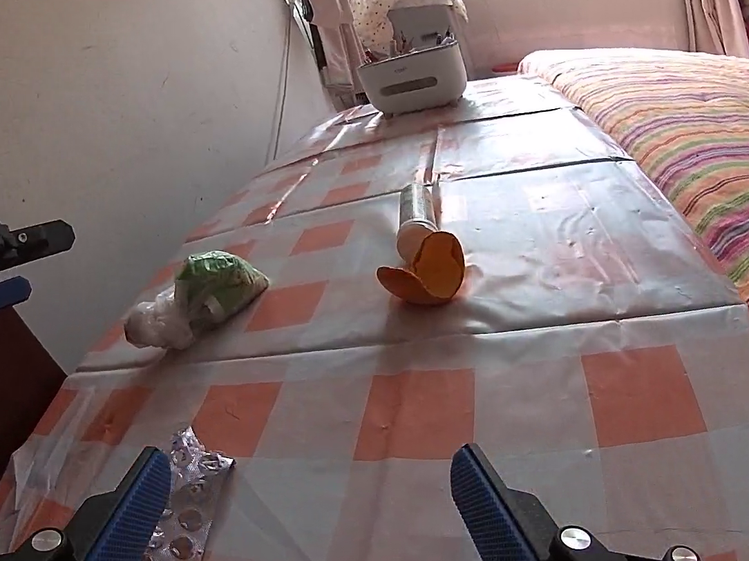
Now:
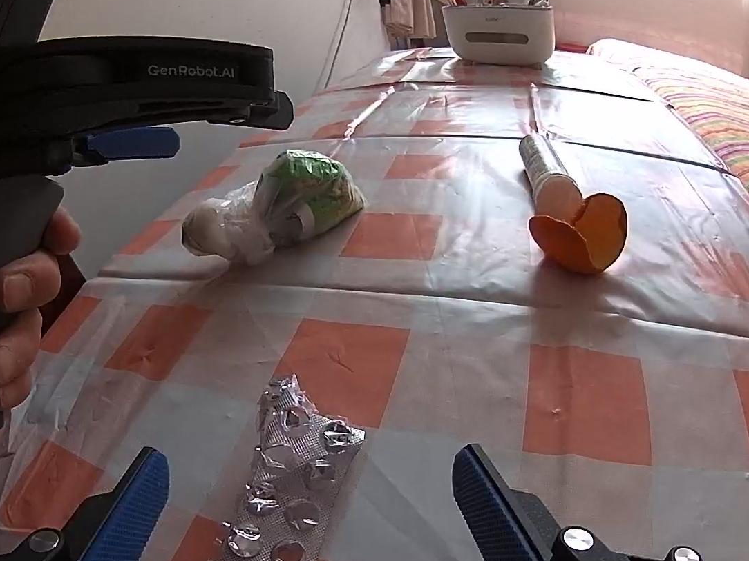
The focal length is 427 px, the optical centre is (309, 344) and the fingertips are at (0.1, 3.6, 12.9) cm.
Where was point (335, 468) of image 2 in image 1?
[210, 485]
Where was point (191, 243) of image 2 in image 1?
[132, 340]
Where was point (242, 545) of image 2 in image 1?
[151, 540]
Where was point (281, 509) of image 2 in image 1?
[175, 515]
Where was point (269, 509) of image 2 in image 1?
[168, 515]
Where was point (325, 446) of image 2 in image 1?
[202, 470]
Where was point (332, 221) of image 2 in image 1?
[240, 303]
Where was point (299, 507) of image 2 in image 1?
[187, 513]
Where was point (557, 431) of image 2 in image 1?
[384, 441]
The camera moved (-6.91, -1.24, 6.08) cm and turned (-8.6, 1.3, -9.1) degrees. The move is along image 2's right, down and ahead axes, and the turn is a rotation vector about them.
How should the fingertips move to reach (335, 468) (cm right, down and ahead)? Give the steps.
In image 1: (210, 485)
Lens distortion: small
With the camera's turn undone = (210, 485) rotated by (8.6, -1.3, 9.1) degrees = (188, 400)
Shift in x = 188 - 335 = -147 px
Pixels from centre = 188 - 309 = -121 px
Depth = (focal length · move right - pixels from centre · move ahead) / shift = (427 · (-6.91) - (-121) · 6.08) / (-147) = (-2950.57 - (-735.68)) / (-147) = -2214.89 / (-147) = 15.1 cm
Right of the camera ≈ 1.0 cm
Down from the camera ≈ 4.5 cm
Offset = (right, down, depth) - fingertips = (1.0, 4.5, 15.1) - (0.1, 3.6, 12.9) = (0.9, 0.9, 2.2) cm
Is that point where the fingertips would close? no
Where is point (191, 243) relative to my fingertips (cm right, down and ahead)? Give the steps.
In image 1: (132, 340)
Lens distortion: too large to triangulate
Depth ≈ 24.7 cm
Right of the camera ≈ -7.2 cm
Down from the camera ≈ -6.1 cm
Offset = (right, down, depth) - fingertips = (-7.2, -6.1, 24.7) - (0.1, 3.6, 12.9) = (-7.3, -9.7, 11.8) cm
Is that point where the fingertips would close? no
